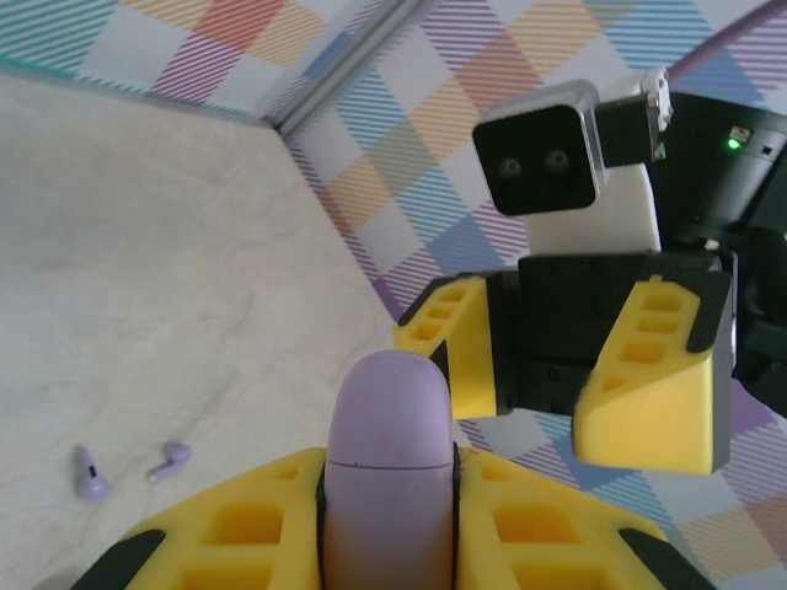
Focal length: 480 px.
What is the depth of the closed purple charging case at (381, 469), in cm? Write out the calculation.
Real span: about 2.0 cm
Opposite edges: (325, 469), (455, 469)
Span in the image = 455 - 325 = 130 px
Distance = focal length * real span / span in the image = 480 * 2.0 / 130 = 7.4 cm
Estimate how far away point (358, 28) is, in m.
0.69
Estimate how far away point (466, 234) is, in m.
0.72
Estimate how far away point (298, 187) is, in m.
0.69
